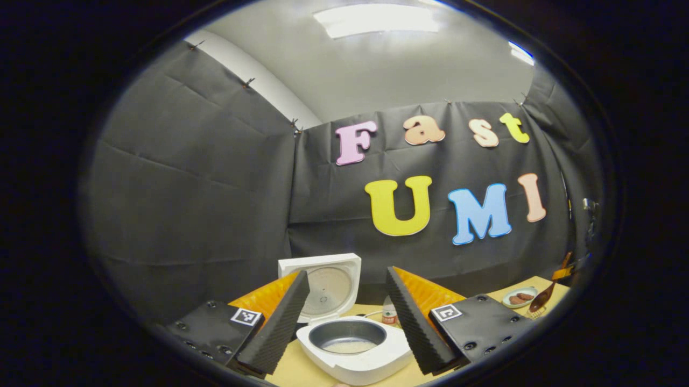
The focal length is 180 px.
Between the spot at pixel 393,320 and the spot at pixel 239,231, how much farther out is the latter? Report lengths in centimeters. Looks like 22.9 centimeters.
Tell me how much more distant the spot at pixel 417,106 is than the spot at pixel 478,185. Report lengths in centimeters. The spot at pixel 417,106 is farther by 30.2 centimeters.
Camera-to-spot at pixel 252,126 range? Report lengths in centimeters. The spot at pixel 252,126 sits about 89.4 centimeters away.
depth of the spot at pixel 202,184
Report lengths in centimeters. Estimated at 55.8 centimeters.
From the camera, how far is the spot at pixel 304,201? Report lengths in centimeters. The camera is 113.2 centimeters from the spot at pixel 304,201.
How far is the spot at pixel 417,106 to the spot at pixel 393,320? Report lengths in centimeters. Somewhere around 144.3 centimeters.
